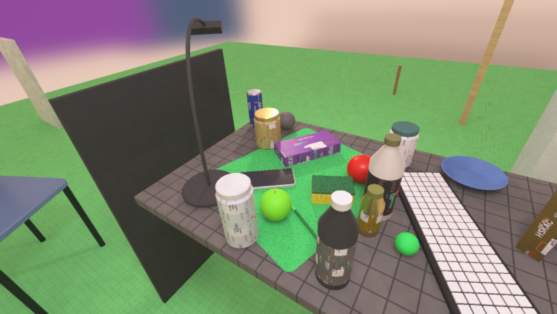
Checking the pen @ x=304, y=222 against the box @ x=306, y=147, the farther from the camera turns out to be the box.
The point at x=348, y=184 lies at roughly 63.0cm from the camera.
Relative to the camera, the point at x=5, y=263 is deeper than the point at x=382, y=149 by 88.3cm.
